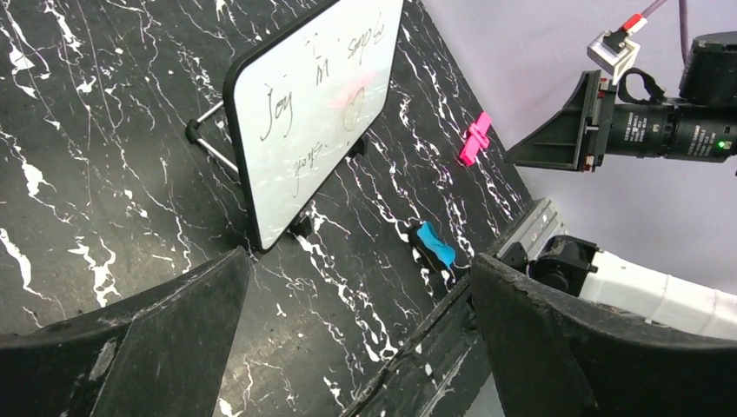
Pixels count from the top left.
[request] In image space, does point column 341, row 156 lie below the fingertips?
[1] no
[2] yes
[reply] 1
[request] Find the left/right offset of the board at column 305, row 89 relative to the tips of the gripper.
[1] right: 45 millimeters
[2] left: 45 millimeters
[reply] 2
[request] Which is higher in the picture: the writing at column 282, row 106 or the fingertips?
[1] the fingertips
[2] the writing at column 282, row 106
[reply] 2
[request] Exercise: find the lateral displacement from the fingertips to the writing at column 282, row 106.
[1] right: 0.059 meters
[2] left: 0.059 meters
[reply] 2
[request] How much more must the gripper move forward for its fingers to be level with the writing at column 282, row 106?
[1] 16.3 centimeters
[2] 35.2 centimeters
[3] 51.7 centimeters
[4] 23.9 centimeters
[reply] 1
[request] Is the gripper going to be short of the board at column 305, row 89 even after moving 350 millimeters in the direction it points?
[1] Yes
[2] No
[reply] 2
